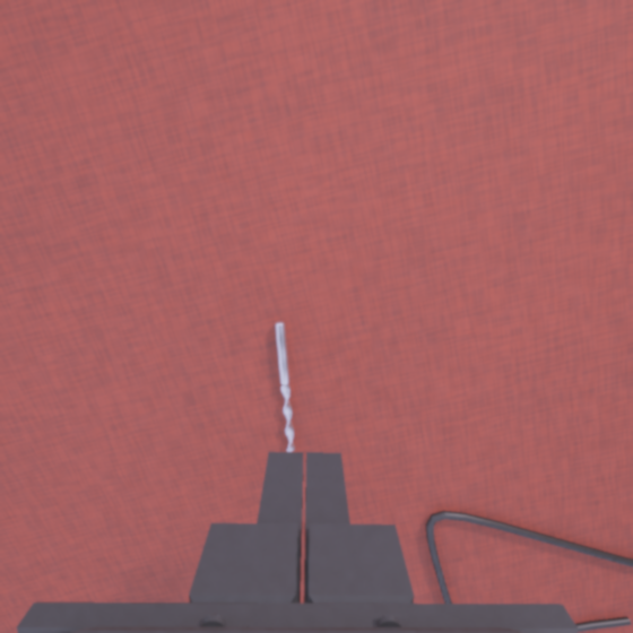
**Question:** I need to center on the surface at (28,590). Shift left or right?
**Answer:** left

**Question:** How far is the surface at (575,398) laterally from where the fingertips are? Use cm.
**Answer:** right by 13.0cm

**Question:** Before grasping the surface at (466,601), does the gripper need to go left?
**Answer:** no

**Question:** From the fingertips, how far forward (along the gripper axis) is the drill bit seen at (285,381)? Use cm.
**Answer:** 4.4cm

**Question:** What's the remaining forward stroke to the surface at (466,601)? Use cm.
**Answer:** 5.2cm

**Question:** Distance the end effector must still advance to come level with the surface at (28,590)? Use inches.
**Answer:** 1.9in

